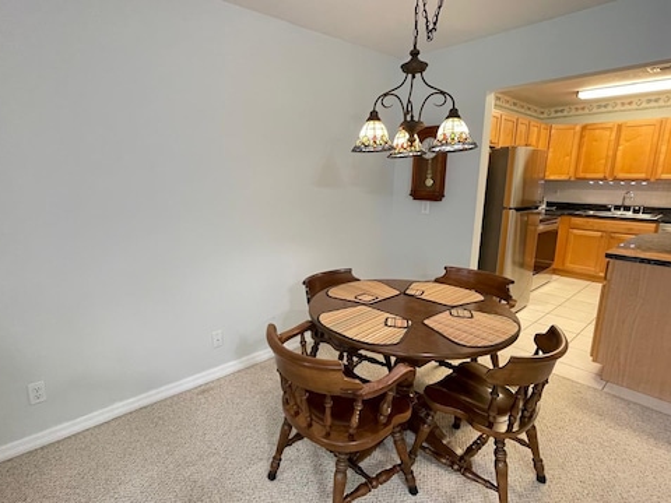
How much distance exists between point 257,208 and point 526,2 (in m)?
2.12

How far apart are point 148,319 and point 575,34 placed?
3272 millimetres

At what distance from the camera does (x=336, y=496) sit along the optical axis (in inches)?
54.5

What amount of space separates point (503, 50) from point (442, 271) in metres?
1.83

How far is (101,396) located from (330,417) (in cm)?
149

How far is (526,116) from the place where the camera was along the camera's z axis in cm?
527

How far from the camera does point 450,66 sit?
3.08m

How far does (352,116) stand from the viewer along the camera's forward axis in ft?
10.1

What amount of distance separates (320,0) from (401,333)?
203 centimetres

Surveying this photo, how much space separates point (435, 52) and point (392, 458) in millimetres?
3110

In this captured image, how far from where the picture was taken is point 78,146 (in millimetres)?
1758

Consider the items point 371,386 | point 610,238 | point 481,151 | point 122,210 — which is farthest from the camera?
point 610,238

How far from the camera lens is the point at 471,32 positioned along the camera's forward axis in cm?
275

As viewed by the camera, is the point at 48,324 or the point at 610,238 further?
the point at 610,238

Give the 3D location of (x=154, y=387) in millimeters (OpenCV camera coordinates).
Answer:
(-1158, 867, 2220)

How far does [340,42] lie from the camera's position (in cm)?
288

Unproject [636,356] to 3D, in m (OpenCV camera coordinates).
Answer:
(1.98, 0.70, 2.51)

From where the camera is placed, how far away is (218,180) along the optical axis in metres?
2.32

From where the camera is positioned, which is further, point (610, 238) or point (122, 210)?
point (610, 238)

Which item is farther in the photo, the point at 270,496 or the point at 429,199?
the point at 429,199

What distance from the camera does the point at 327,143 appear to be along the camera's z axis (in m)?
2.94

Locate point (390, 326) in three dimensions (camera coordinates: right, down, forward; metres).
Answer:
(0.24, 0.34, 1.65)

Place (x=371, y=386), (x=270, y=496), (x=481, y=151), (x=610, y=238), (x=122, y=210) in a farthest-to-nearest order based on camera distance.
(x=610, y=238), (x=481, y=151), (x=122, y=210), (x=270, y=496), (x=371, y=386)
